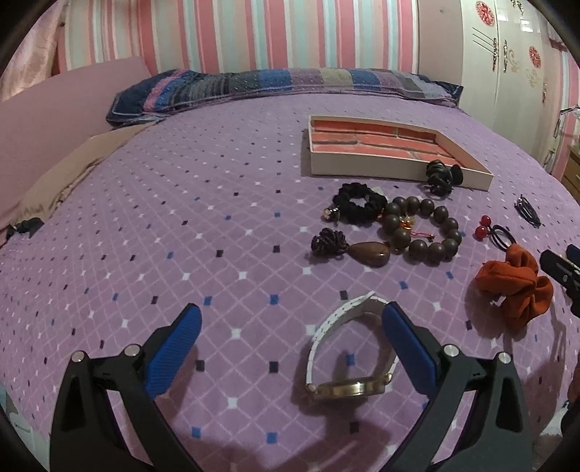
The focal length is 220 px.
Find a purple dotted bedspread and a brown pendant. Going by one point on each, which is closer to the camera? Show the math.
Purple dotted bedspread: pixel (206, 210), depth ≈ 25.2 cm
Brown pendant: pixel (373, 254), depth ≈ 18.5 cm
Depths: 18.5 < 25.2
Closer: brown pendant
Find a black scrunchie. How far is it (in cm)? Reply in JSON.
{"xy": [355, 214], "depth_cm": 21.9}
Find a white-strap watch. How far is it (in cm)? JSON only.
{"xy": [369, 304], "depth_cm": 14.4}
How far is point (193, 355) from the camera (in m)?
0.134
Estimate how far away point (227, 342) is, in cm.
14.2
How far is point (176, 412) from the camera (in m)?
0.102
